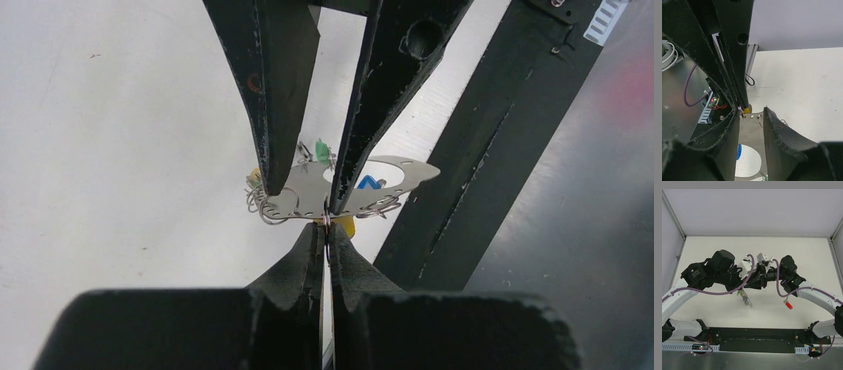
- Find the depth of the point at <630, 224>.
- about 44.0cm
- How far into the scene is the black base rail seen at <493, 138>, counting from the camera?
- about 41.4cm
- Can you tell how far the point at <637, 238> is from the camera?
- about 44.4cm
